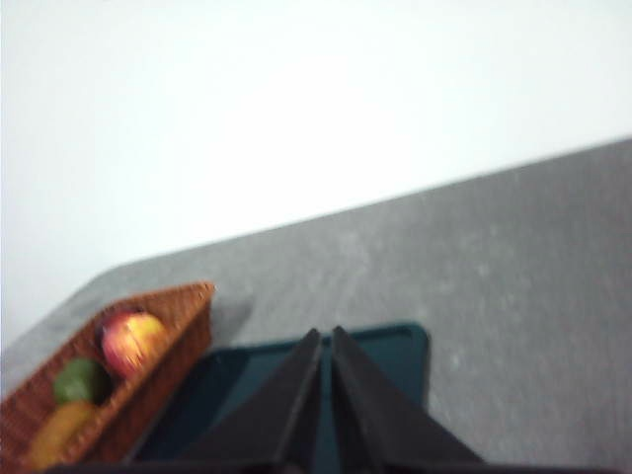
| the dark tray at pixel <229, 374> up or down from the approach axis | down |
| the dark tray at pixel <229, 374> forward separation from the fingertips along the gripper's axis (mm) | 285 |
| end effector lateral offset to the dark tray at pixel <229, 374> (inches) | left 4.0 |
